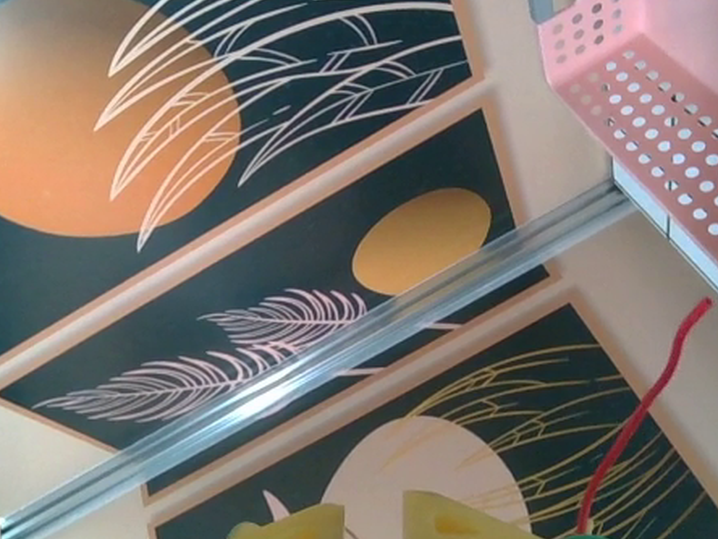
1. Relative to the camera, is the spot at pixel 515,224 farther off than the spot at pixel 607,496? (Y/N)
Y
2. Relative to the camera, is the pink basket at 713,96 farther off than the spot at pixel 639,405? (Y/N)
N
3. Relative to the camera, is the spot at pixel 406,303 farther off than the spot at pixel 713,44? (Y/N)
Y
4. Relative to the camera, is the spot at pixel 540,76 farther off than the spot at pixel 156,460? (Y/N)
N
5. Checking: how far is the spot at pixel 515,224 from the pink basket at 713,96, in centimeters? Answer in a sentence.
It comes to 36.3 cm.
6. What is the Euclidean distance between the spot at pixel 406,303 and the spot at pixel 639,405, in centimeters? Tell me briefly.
About 30.1 cm, straight-line.
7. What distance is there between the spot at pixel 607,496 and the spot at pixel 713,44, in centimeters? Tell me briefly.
44.5 cm
